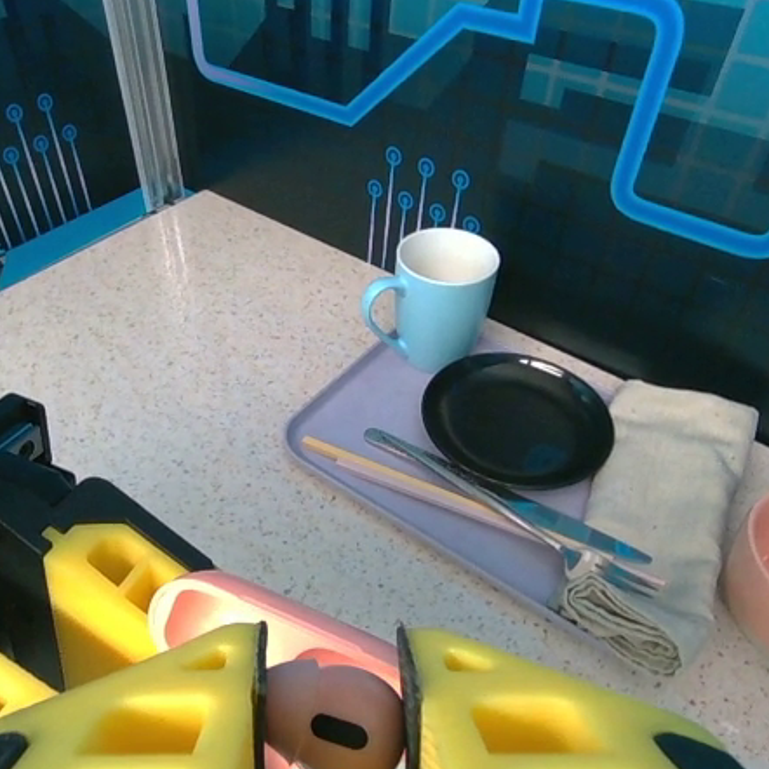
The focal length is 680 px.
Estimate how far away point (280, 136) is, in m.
0.723
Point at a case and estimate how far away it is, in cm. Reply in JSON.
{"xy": [193, 602], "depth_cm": 13.8}
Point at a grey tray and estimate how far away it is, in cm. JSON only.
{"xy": [359, 420], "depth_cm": 56.2}
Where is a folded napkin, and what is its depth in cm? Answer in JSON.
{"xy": [663, 489], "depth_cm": 48.3}
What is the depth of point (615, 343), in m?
0.600
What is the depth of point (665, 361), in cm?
57.7
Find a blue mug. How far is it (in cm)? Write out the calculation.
Pixel: (437, 294)
Edge pixels: (398, 348), (478, 236)
Size in pixels = sqrt((478 - 398)^2 + (348 - 236)^2) = 138 px
Physical size ≈ 11.5 cm
Distance from the camera = focal length * physical size / size in pixels = 680 * 11.5 / 138 = 56.7 cm
